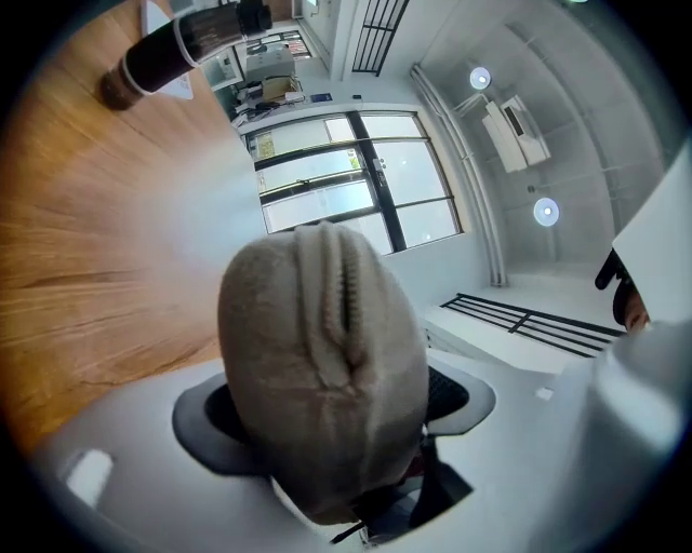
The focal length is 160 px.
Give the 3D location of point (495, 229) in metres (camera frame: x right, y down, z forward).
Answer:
(3.138, -0.915, 2.651)

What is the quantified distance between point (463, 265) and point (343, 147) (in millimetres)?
3515

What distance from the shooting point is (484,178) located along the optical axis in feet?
9.442

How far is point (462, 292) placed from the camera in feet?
10.052

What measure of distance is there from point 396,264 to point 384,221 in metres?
0.895

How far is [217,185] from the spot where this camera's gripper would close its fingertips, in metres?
0.590

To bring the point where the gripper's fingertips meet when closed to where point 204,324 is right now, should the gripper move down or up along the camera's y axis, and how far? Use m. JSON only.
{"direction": "down", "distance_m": 0.043}

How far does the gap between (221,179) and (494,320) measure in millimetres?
3139

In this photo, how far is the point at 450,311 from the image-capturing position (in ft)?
8.276

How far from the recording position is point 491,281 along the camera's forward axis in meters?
3.084

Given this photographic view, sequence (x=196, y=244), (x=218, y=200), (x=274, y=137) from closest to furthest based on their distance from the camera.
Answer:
(x=196, y=244)
(x=218, y=200)
(x=274, y=137)

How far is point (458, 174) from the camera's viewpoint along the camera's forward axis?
2.914 m

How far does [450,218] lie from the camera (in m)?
3.290

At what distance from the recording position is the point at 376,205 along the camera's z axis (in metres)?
3.036

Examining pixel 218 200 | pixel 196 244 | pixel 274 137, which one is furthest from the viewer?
pixel 274 137

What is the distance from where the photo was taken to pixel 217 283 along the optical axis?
322 millimetres

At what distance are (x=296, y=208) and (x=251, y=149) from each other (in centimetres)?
178.1

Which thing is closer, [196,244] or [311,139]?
[196,244]

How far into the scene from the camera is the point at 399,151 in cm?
305.2

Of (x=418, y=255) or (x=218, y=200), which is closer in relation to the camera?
(x=218, y=200)

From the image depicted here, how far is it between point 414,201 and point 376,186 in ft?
2.904

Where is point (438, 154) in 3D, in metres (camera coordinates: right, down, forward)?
(2.206, -2.825, 3.082)

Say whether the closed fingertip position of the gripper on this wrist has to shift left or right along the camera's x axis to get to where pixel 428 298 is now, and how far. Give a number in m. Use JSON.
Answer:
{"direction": "right", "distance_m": 1.596}

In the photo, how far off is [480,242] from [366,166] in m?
3.036

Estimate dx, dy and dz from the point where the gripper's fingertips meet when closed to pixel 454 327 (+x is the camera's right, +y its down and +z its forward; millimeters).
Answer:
(1583, 751, 1958)

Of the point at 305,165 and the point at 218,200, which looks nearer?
the point at 218,200

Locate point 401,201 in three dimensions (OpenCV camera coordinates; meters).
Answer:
(1.148, -1.480, 3.108)
